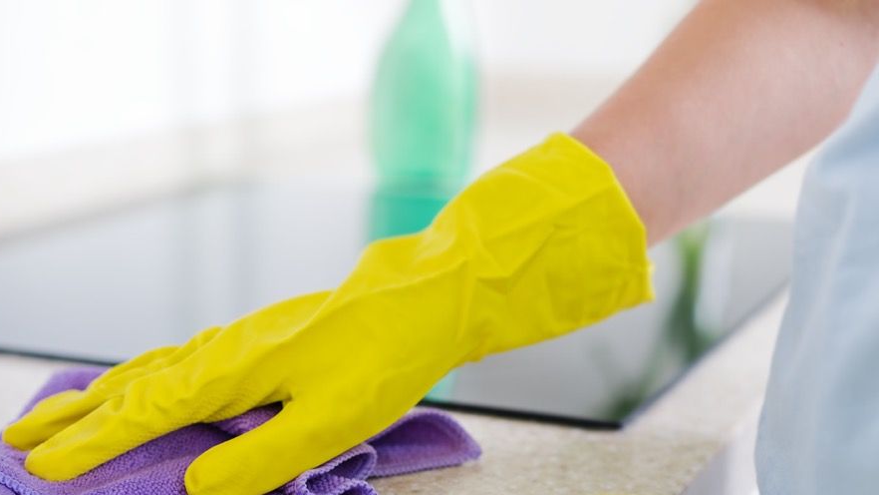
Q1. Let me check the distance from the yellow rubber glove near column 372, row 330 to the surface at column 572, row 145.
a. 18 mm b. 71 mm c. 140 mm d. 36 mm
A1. c. 140 mm

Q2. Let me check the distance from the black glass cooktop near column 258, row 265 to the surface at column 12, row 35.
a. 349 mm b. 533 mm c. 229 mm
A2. a. 349 mm

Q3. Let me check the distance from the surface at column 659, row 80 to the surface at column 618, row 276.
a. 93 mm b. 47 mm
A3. a. 93 mm

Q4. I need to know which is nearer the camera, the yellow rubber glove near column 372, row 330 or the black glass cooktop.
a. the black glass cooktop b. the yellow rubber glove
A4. b. the yellow rubber glove

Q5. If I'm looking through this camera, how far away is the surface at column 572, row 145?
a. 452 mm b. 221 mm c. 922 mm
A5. c. 922 mm

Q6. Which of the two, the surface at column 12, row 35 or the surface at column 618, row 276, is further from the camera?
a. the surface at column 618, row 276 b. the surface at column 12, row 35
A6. b. the surface at column 12, row 35

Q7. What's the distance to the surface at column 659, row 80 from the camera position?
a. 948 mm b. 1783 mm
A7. a. 948 mm

